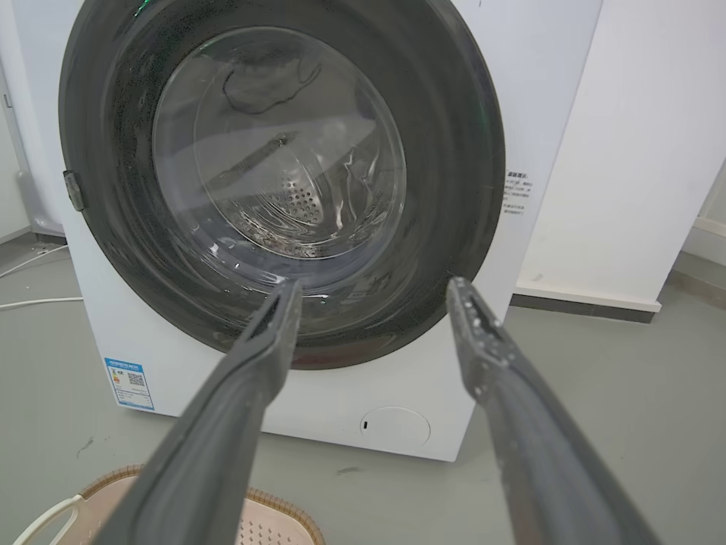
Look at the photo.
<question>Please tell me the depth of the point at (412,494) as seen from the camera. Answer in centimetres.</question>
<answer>62.6 cm</answer>
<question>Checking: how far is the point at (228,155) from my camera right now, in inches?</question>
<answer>18.3 in</answer>
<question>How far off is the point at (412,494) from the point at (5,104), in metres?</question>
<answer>1.511 m</answer>
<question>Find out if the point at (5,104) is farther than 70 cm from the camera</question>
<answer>Yes</answer>
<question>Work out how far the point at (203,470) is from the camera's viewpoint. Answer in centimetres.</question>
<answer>6.2 cm</answer>
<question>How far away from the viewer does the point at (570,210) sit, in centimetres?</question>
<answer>96.6 cm</answer>
